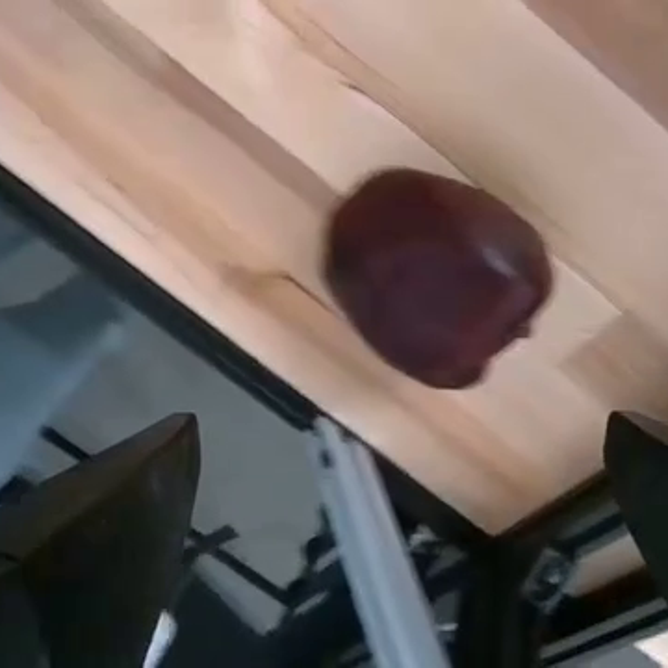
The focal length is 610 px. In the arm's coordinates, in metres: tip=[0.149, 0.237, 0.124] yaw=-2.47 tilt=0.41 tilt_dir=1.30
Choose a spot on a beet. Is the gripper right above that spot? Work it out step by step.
Beet: at (464, 238)
Spot straight below the gripper: (513, 189)
Offset right in the picture ≈ -0.012 m
Offset up in the picture ≈ -0.011 m
Picture right, in the arm's axes = (cos(yaw), sin(yaw)) = (cos(-2.47), sin(-2.47)) = (-0.783, -0.622)
Picture up, in the arm's axes = (-sin(yaw), cos(yaw)) = (0.622, -0.783)
Move = offset right * picture right + offset up * picture up = -0.012 * (-0.783, -0.622) + (-0.011) * (0.622, -0.783) = (0.003, 0.016) m
New position = tip + move = (0.149, 0.237) + (0.003, 0.016) = (0.152, 0.253) m
Distance to move = sqrt(0.003^2 + 0.016^2) = 0.016 m
Lined up (within 0.02 m)? 0.016 < 0.02, so yes
